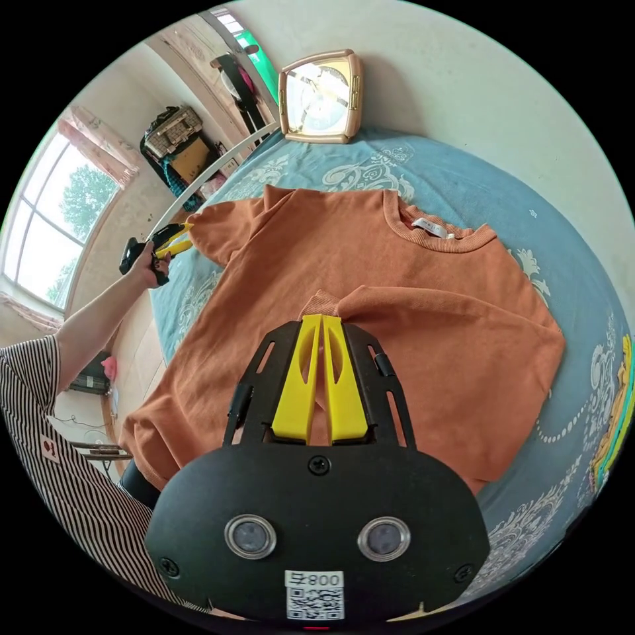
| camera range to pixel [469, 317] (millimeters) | 201 |
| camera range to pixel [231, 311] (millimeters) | 335 |
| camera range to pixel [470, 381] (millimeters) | 183 |
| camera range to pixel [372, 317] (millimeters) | 241 |
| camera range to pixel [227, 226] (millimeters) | 442 |
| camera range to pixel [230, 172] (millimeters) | 1309 |
